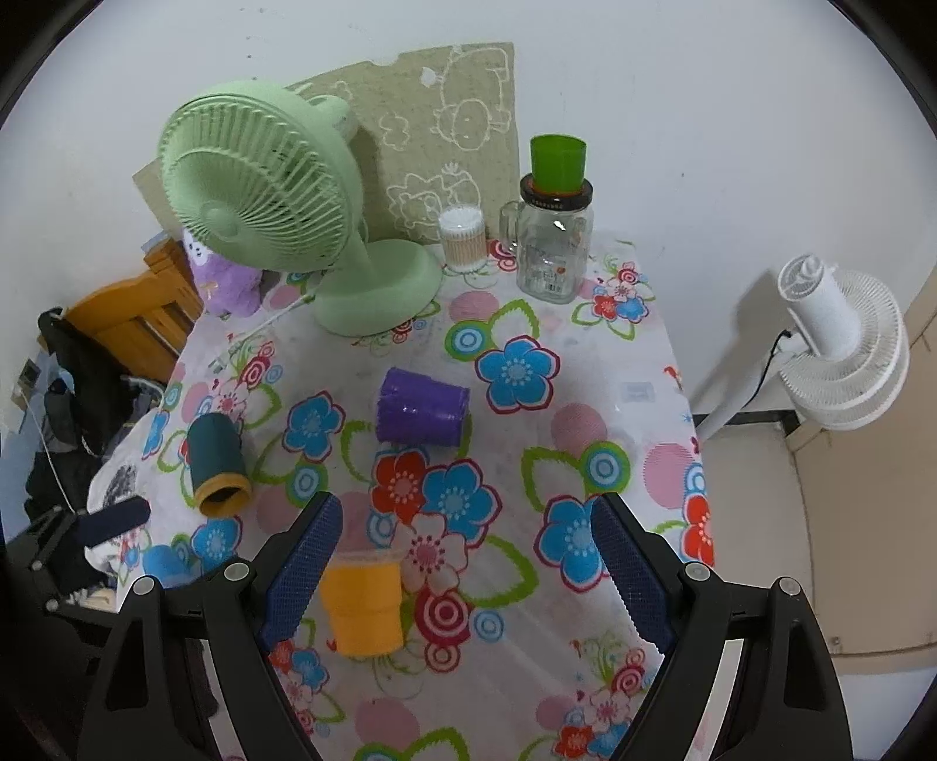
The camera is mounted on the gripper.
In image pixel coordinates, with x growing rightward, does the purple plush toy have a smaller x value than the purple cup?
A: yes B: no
A
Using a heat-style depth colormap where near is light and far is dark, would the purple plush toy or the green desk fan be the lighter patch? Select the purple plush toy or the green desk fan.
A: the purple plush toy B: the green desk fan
B
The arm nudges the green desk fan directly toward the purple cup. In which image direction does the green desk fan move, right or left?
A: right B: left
A
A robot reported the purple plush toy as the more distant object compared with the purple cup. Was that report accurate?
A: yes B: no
A
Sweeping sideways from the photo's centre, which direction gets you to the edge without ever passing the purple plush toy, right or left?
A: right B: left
A
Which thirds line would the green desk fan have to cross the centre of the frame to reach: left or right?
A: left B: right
B
